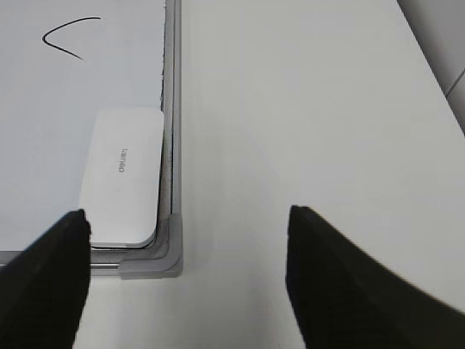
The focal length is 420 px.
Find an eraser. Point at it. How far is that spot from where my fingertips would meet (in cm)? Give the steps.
Where the fingertips would meet: pixel (187, 236), depth ~ 12.1 cm
Eraser: pixel (122, 177), depth ~ 35.2 cm
Forward = object depth - fingertip depth = 35.2 - 12.1 = 23.1 cm
Right of the fingertips ~ -5.6 cm
Down from the fingertips ~ -0.1 cm
Distance = sqrt(forward**2 + right**2 + down**2) = sqrt(23.1**2 + (-5.6)**2 + (-0.1)**2) = 23.8 cm
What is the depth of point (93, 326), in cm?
30.7
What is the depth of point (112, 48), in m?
0.46
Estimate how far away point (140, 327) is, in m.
0.31
